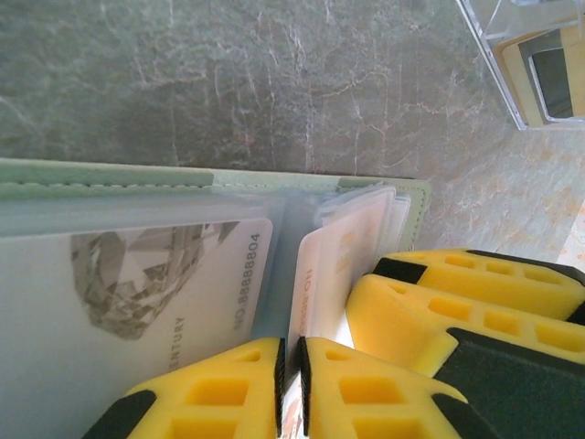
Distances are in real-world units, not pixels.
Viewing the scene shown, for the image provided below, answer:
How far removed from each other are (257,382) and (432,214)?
0.419ft

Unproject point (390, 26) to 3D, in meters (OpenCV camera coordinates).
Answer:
(0.029, -0.055, 0.102)

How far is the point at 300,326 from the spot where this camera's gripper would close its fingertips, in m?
0.008

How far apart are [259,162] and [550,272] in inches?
4.14

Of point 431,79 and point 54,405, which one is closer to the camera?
point 54,405

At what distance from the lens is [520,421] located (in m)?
0.07

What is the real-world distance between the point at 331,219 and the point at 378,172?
3.8cm

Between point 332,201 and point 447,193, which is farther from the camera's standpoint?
point 447,193

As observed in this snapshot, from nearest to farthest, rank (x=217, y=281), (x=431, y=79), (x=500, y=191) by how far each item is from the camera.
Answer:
(x=217, y=281)
(x=431, y=79)
(x=500, y=191)

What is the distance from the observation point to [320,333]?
0.11m

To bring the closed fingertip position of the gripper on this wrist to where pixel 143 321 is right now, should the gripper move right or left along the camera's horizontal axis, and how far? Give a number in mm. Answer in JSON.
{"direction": "left", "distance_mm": 28}

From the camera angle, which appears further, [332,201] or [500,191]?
[500,191]

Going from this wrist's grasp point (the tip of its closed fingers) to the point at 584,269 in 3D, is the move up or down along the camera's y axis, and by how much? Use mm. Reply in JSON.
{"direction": "down", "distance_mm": 40}

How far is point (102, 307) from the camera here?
0.06m

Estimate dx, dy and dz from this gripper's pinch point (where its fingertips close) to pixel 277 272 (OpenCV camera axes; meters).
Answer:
(-0.004, -0.021, 0.000)

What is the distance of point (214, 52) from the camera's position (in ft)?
0.23

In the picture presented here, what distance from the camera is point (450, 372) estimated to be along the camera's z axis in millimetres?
81

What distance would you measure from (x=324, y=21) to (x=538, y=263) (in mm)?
109

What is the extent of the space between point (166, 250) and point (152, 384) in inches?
0.99

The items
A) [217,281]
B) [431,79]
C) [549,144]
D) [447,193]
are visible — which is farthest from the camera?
[549,144]

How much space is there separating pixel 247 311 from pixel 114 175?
1.74 inches

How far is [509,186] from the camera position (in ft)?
0.77

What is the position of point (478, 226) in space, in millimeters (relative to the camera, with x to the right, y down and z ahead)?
(117, 4, 220)

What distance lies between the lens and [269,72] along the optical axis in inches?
3.15

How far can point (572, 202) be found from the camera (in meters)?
0.44

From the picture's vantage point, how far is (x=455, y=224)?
191 mm

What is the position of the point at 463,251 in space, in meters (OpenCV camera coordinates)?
(0.066, 0.012, 0.135)
